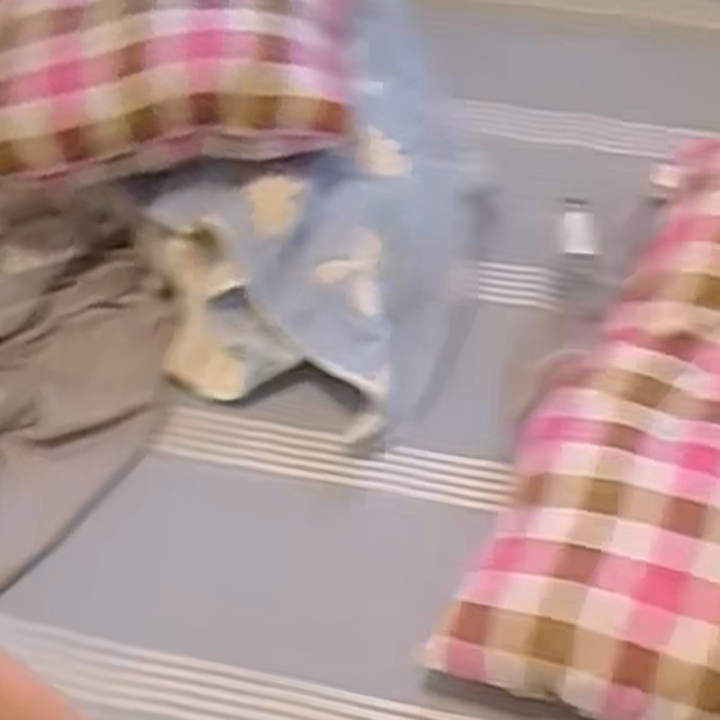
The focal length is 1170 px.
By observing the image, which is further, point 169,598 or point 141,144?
point 169,598

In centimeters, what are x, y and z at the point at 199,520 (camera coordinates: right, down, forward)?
(-16.5, 16.5, 120.5)

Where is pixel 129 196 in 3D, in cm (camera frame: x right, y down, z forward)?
(-22.6, -16.0, 116.1)

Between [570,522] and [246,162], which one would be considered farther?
[246,162]

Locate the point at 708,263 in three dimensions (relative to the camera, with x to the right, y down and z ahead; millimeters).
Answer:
(314, -87, 1055)

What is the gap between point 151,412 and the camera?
42.96 inches

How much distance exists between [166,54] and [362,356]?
12.71 inches

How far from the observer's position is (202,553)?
1201mm

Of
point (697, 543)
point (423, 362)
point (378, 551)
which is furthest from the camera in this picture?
point (378, 551)

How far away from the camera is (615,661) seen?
0.85 m

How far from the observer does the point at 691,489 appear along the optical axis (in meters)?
0.91

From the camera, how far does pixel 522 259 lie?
116.6cm

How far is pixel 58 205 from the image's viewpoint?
3.920 ft

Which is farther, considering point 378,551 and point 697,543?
point 378,551

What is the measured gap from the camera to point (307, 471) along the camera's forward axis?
1.10m

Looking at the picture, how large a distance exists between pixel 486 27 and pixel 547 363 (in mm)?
675

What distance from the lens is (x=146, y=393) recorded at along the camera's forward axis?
111.1cm

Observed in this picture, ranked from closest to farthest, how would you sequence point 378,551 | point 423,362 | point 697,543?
point 697,543
point 423,362
point 378,551

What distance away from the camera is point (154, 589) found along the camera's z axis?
1.21 metres

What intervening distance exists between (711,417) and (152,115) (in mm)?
566

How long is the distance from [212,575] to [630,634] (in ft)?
1.59

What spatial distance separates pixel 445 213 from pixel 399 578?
1.204 feet

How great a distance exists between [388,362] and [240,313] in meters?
0.15
